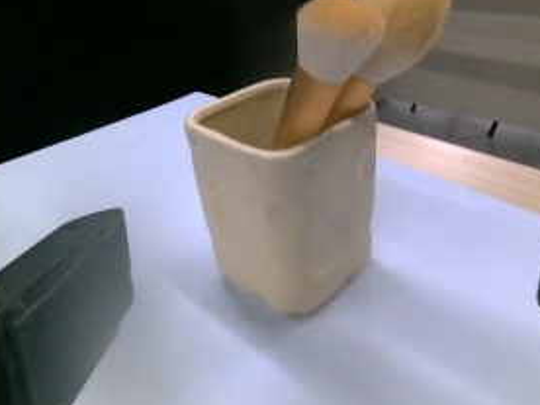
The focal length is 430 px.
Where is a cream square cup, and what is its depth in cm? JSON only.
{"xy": [284, 198], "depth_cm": 19.2}
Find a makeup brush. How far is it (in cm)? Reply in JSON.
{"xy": [339, 28], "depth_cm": 15.1}
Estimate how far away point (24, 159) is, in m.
0.444
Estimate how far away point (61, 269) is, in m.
0.068
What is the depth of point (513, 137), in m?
1.655
